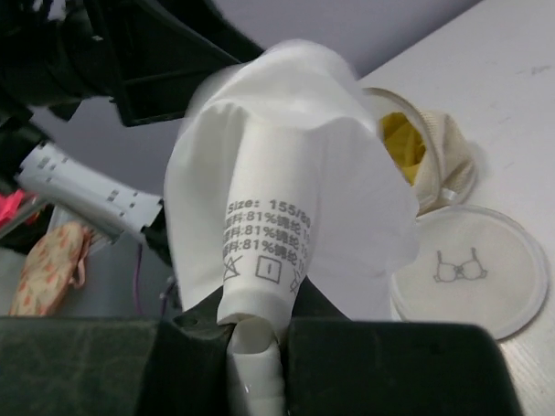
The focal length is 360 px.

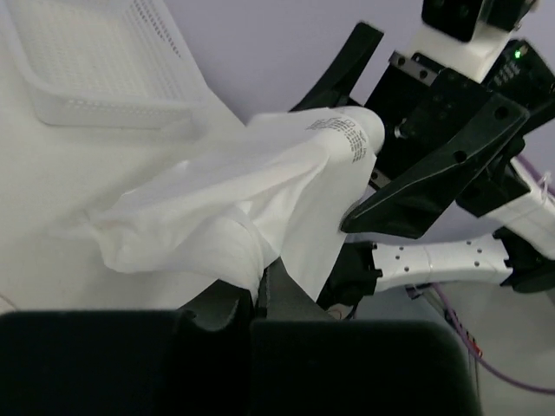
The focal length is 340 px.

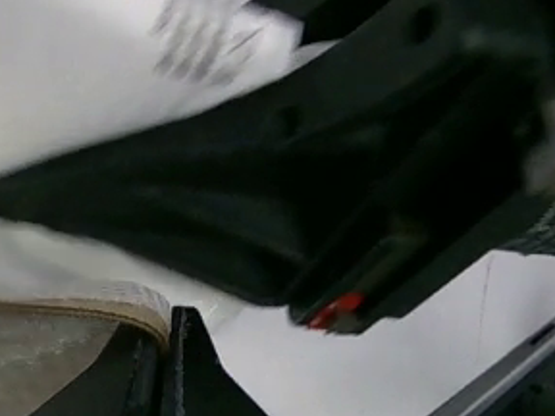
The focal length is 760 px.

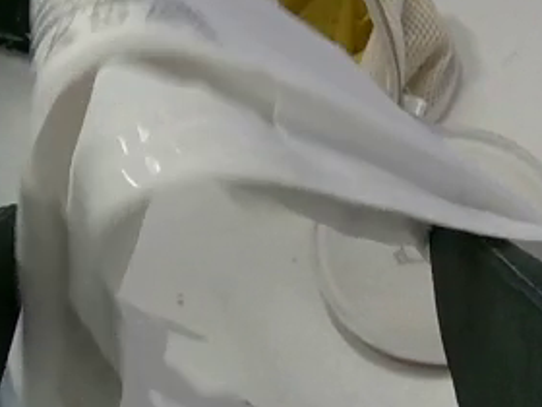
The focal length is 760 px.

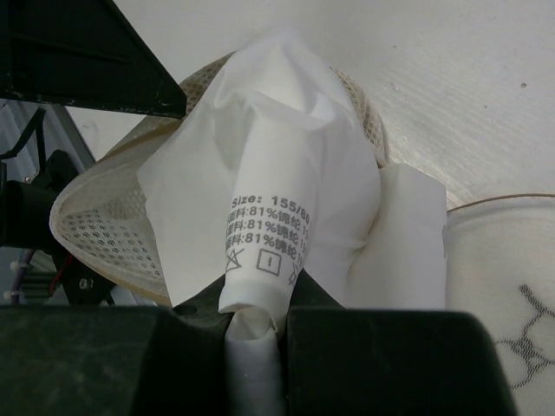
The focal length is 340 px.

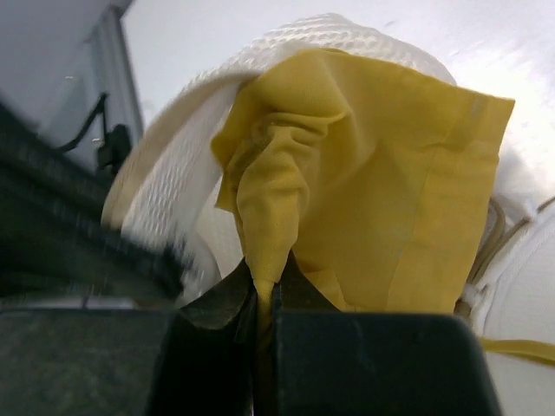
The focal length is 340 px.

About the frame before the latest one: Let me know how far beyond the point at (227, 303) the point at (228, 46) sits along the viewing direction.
24.7 centimetres behind.
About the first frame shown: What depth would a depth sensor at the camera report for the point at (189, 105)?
It's about 21.1 centimetres away.
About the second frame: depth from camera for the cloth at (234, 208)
Close to 12.6 centimetres.
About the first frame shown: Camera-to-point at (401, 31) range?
It's about 73.8 centimetres away.
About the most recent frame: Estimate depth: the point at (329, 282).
14.1 centimetres from the camera.
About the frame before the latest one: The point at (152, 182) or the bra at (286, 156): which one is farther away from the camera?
The point at (152, 182), it's more distant.
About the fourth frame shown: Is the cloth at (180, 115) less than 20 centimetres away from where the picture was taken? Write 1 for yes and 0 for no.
1
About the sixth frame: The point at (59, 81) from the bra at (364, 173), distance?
~61.1 centimetres
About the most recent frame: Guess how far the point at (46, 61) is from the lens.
Depth: 51.7 centimetres.
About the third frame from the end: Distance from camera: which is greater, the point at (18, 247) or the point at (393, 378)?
My answer is the point at (393, 378).
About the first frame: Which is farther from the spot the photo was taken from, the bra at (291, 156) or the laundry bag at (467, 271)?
The laundry bag, I'd say.
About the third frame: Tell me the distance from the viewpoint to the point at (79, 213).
Roughly 17.5 centimetres from the viewpoint.
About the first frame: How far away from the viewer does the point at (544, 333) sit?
Depth: 33.0 centimetres.
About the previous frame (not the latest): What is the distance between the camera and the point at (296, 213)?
Its depth is about 8.8 centimetres.
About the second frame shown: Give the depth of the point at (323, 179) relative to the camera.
Around 15.7 centimetres.
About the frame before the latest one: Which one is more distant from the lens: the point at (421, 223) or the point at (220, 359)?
Probably the point at (421, 223).
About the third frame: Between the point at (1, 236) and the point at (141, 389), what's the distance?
Somewhere around 9.8 centimetres.
